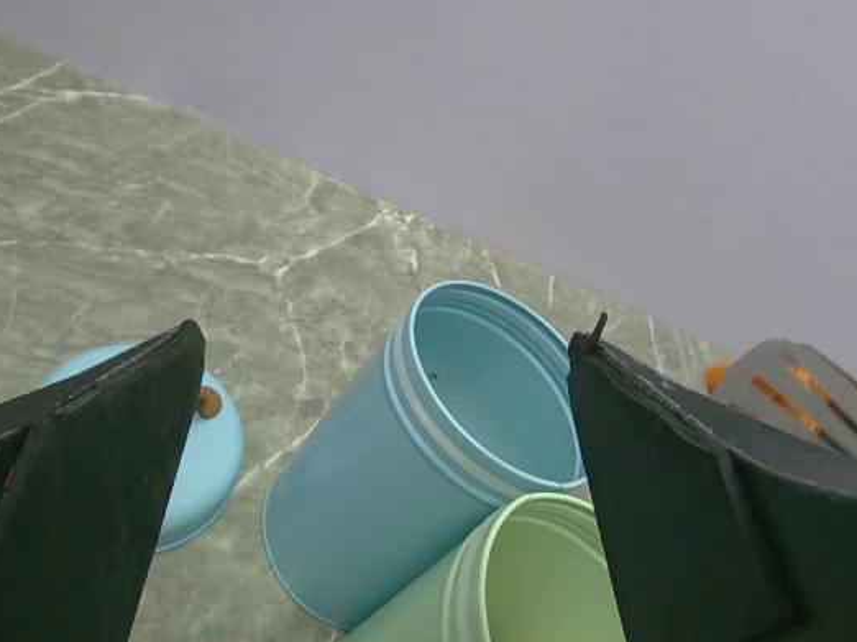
Along the approach direction, how far is the blue lid near (199, 450) past the fingertips, in centimetres? 5.1 centimeters
Measure the sideways offset of the blue lid near (199, 450) from the jaws. I need it in centimetres. 10.0 centimeters left
